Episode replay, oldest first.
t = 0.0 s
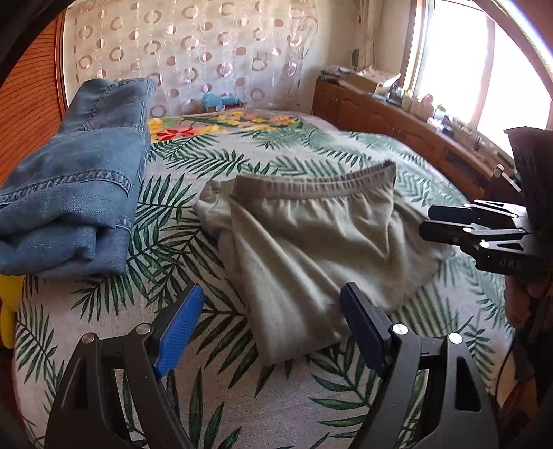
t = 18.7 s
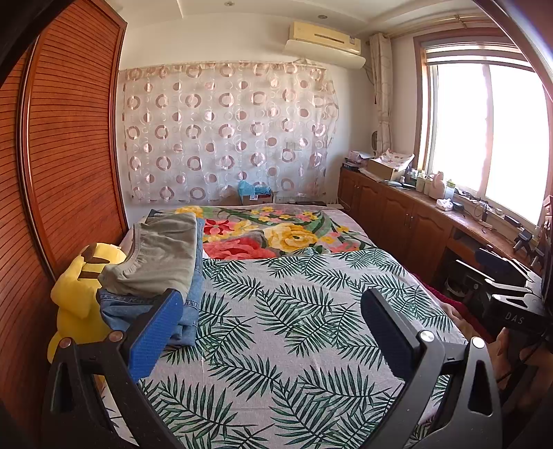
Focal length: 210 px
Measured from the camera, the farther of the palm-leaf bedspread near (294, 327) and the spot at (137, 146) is the spot at (137, 146).
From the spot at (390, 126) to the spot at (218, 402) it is 2346 mm.
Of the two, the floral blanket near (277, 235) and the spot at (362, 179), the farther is the spot at (362, 179).
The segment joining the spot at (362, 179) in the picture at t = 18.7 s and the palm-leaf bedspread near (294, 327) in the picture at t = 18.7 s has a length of 1844 mm.
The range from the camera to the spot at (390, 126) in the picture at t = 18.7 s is 1711 mm.
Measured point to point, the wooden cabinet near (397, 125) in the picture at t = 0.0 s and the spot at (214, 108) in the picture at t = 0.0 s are 1393 mm apart.
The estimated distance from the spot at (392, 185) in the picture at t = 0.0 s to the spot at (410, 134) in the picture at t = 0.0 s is 1371 mm.
